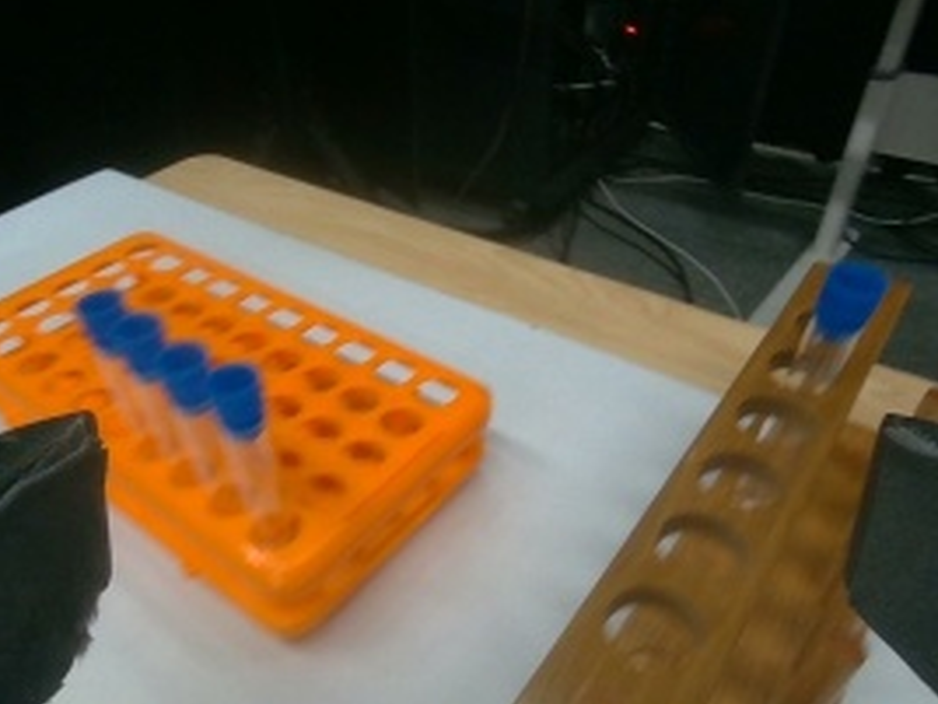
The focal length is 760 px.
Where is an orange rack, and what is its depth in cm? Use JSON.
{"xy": [337, 453], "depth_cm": 28.7}
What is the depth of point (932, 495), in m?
0.075
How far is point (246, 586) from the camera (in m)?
0.270
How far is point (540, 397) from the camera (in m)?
0.379
